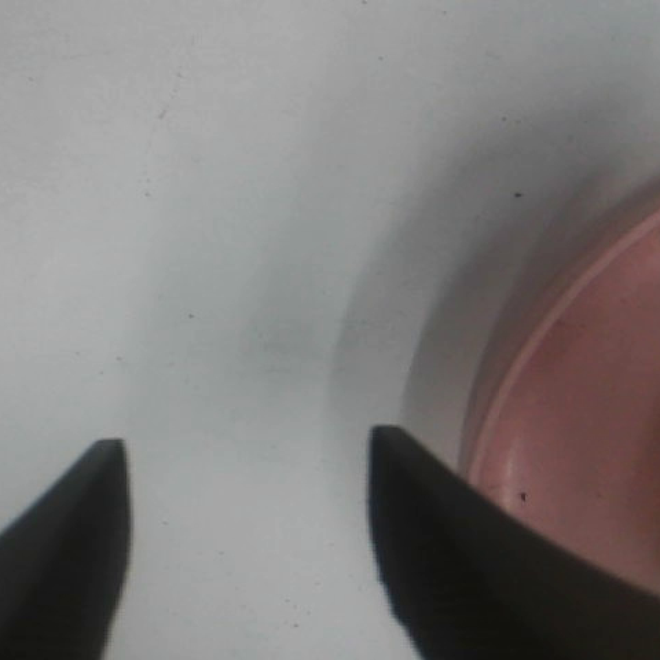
Prompt: Sideways move to line up with the pink plate at (593, 413), please. Round it.
Response: Right: 0.11 m.

Prompt: Tell me how much farther the gripper must advance to line up with the pink plate at (593, 413). Round it.
Response: 0.07 m.

